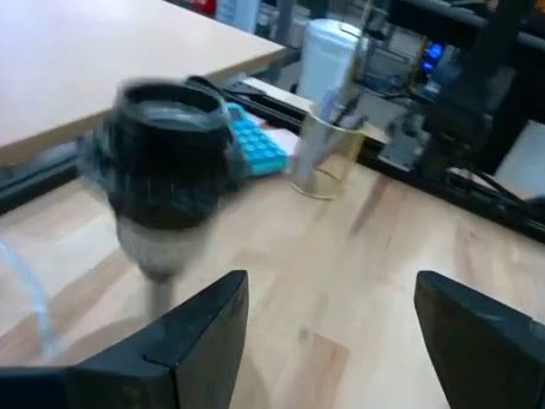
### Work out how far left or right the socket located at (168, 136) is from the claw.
From here, 7.1 cm to the left.

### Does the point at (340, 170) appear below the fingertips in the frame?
No.

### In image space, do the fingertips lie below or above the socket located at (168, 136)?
The fingertips appear below the socket located at (168, 136) in the 2D image.

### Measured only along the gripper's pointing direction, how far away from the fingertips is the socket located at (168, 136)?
8.7 cm from the fingertips.

